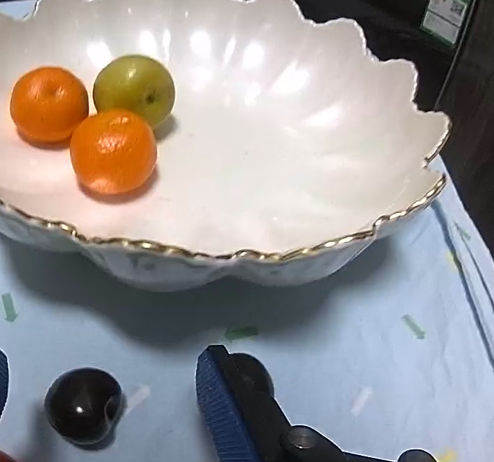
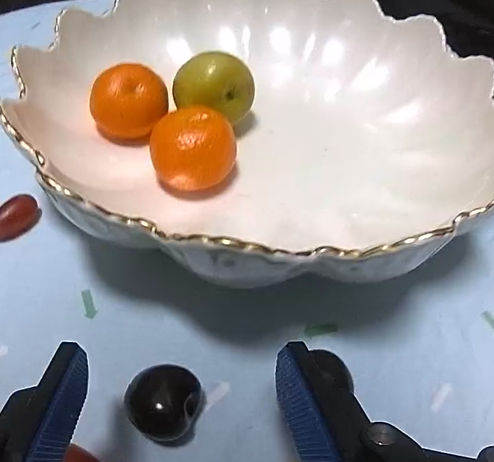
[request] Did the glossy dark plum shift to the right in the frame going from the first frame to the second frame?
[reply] yes
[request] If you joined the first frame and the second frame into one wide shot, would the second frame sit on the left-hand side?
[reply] yes
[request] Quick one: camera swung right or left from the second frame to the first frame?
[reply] right
